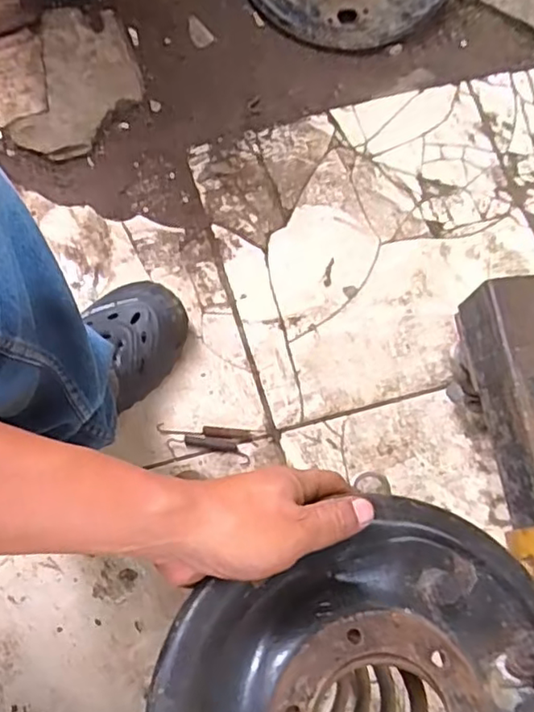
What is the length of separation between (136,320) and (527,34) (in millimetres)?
672

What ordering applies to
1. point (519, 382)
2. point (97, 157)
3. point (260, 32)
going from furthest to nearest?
point (260, 32) → point (97, 157) → point (519, 382)

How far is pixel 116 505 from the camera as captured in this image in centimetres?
28.4

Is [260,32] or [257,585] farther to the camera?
[260,32]

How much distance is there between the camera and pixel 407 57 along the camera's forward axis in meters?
0.915

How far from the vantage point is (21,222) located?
357mm

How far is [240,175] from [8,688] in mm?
665

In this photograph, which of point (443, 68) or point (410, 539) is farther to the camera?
point (443, 68)

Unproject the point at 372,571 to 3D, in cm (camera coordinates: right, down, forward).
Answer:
(6.4, 13.4, 37.4)

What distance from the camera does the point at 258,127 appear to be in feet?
2.846

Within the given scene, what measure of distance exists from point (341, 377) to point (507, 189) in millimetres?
344

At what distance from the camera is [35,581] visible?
609mm

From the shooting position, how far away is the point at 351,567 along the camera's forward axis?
0.375m

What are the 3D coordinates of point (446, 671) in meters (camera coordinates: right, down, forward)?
(0.108, 0.192, 0.365)

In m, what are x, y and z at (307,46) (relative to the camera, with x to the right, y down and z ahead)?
(0.045, -0.398, 0.901)

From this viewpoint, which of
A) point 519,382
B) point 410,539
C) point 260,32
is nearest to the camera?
point 410,539

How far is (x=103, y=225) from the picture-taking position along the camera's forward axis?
0.782 m

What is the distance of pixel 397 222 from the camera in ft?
2.748

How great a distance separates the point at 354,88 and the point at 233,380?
43.7 centimetres

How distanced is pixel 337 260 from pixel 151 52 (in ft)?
1.251

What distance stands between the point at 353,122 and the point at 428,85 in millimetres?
116

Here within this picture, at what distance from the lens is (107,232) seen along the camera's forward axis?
780 mm

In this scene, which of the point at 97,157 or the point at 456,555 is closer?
the point at 456,555
